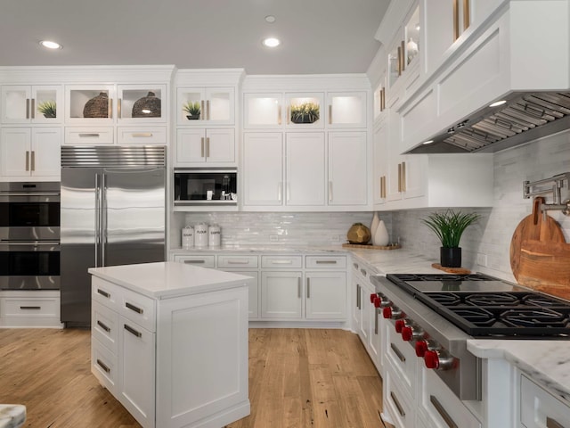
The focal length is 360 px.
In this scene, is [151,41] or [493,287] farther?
[151,41]

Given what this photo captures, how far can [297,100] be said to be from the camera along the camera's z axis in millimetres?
4219

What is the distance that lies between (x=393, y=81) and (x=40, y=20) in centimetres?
301

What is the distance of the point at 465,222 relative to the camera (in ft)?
7.84

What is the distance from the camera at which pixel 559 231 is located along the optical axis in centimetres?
157

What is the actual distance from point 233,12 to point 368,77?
1.83m

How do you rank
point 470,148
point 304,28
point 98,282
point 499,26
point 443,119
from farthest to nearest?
point 304,28, point 98,282, point 470,148, point 443,119, point 499,26

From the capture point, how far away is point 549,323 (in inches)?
44.7

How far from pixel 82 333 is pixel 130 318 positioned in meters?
2.24

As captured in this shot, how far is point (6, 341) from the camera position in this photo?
353 cm

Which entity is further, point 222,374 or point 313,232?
point 313,232

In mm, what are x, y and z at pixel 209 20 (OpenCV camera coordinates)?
(-626, -1604, 2959)

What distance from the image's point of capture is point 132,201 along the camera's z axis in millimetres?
3818

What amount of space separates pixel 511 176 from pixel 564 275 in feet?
2.18

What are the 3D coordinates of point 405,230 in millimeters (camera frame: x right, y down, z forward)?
(1328, 181, 3916)

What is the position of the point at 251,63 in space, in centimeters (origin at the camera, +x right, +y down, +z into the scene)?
(-36, -160, 380)

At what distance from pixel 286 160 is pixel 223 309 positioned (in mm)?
2427

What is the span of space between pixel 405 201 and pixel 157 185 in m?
2.58

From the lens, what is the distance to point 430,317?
129 cm

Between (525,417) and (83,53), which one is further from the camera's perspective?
(83,53)

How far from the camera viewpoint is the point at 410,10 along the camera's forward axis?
7.98 ft

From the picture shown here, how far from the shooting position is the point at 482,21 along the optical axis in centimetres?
121

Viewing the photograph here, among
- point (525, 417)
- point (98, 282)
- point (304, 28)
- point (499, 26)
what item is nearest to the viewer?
point (525, 417)
